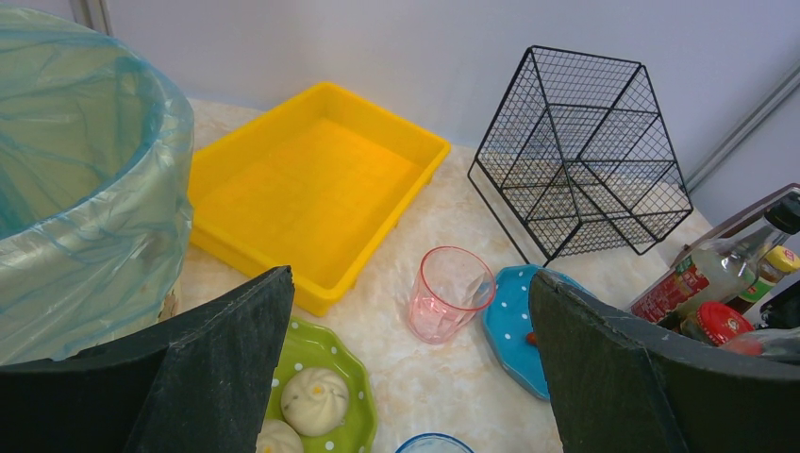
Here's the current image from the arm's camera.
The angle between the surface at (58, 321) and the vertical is 3°.
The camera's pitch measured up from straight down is 47°.
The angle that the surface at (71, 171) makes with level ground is 77°.
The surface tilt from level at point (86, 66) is 78°.
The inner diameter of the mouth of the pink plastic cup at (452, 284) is 7.5 cm.
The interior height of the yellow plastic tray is 6.1 cm.
